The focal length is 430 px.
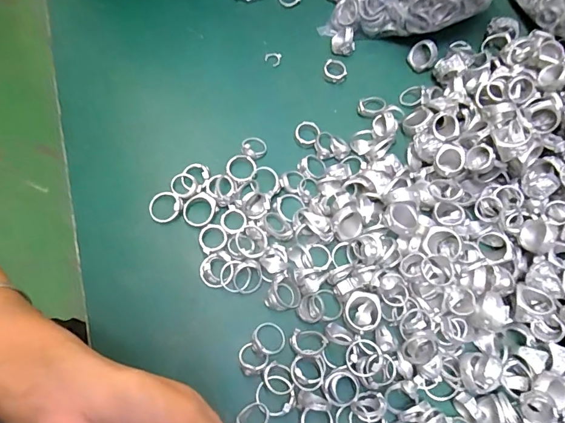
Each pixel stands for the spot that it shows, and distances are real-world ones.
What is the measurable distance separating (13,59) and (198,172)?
4.305ft

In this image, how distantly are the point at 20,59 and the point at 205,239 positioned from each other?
1.35 metres

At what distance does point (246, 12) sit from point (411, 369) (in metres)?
0.36

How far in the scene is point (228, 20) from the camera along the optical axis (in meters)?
0.42

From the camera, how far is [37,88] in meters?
1.33

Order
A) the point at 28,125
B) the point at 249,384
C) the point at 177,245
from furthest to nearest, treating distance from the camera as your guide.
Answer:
the point at 28,125 → the point at 177,245 → the point at 249,384

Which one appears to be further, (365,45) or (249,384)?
(365,45)

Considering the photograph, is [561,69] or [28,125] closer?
[561,69]

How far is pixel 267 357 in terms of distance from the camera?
299 mm

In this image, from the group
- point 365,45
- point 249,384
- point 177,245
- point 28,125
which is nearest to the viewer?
point 249,384

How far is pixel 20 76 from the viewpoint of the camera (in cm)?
133.7

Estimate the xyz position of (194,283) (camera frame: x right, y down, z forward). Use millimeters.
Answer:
(-66, 54, 320)

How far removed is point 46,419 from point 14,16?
1472 millimetres

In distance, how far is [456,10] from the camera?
391 millimetres

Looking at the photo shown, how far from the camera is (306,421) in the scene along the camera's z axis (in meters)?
0.28

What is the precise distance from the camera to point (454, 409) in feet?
0.98

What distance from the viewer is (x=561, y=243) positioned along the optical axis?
13.06 inches

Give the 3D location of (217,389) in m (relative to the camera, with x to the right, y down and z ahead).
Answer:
(-0.045, 0.122, 0.293)

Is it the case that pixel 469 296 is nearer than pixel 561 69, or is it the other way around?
pixel 469 296

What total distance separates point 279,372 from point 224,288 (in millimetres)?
72

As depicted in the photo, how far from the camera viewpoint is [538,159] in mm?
348

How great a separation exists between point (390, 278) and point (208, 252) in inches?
5.34

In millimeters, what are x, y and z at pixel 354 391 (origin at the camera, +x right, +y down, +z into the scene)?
(50, 123, 296)
